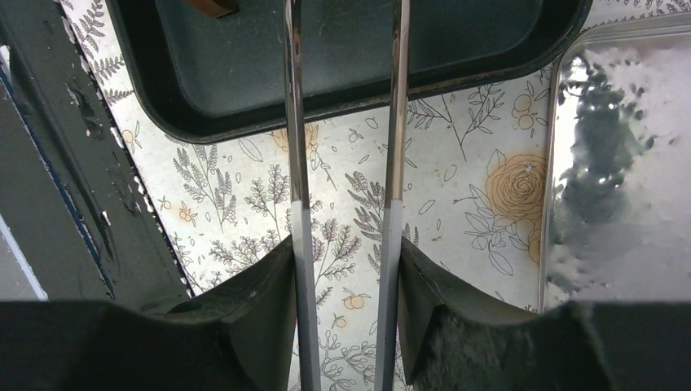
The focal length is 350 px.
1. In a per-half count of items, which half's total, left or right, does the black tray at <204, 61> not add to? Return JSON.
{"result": "right"}
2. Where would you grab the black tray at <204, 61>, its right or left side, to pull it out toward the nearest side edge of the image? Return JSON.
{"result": "left"}
